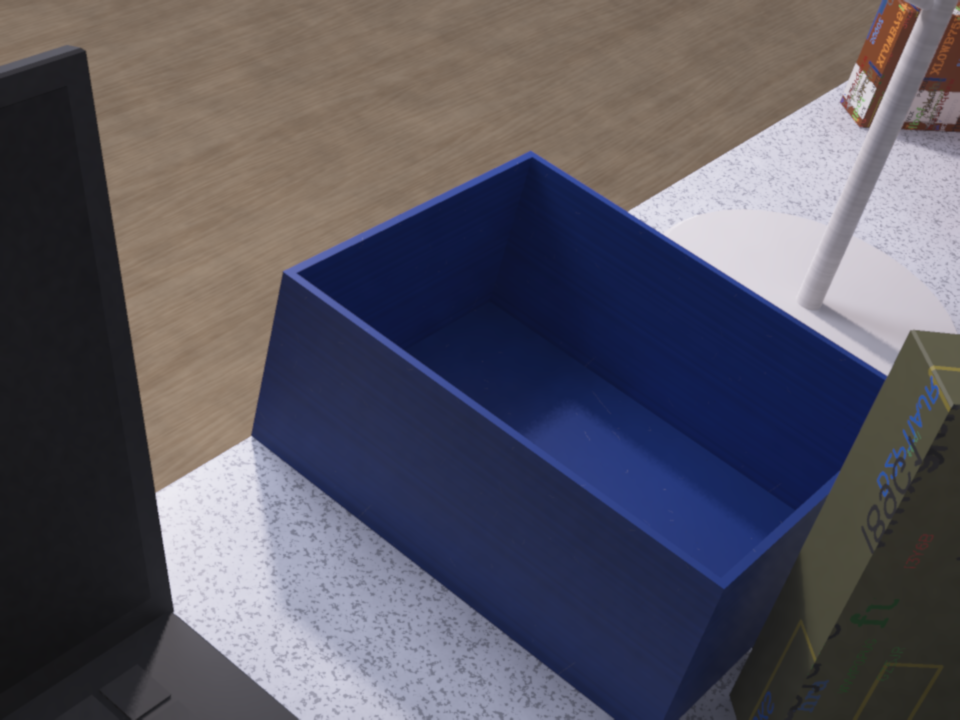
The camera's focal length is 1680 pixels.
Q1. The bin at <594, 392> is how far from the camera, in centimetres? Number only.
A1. 72.2

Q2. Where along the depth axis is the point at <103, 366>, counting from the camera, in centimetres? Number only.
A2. 51.3

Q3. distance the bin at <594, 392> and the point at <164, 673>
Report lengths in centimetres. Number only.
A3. 25.0

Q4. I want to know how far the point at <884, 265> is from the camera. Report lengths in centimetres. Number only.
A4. 83.6

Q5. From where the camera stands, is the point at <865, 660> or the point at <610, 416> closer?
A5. point at <865, 660>

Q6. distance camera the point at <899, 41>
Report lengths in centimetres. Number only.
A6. 94.0

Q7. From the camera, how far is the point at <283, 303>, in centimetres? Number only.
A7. 61.3

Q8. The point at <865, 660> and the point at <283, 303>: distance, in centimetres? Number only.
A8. 24.0

